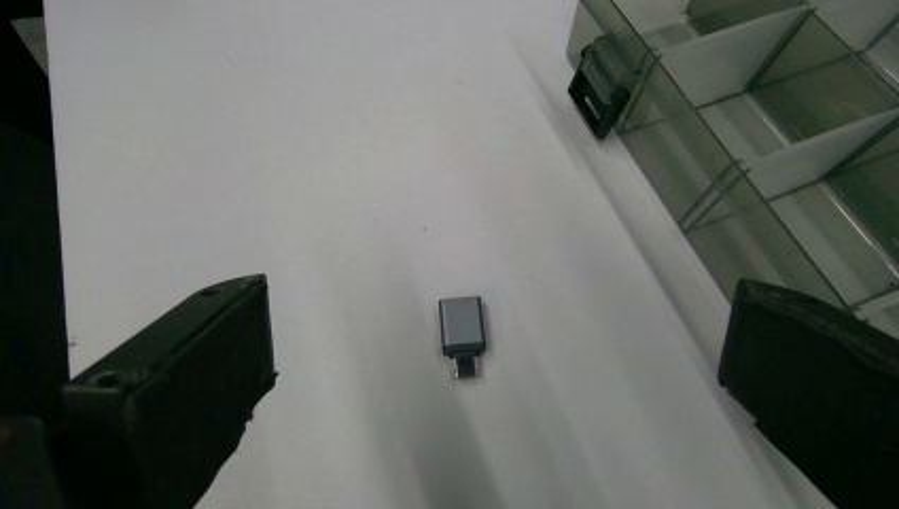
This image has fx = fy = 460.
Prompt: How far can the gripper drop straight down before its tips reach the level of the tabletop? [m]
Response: 0.050 m

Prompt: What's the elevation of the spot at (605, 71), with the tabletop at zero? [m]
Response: 0.030 m

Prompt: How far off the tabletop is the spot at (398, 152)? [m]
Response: 0.000 m

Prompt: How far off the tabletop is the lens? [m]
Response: 0.156 m

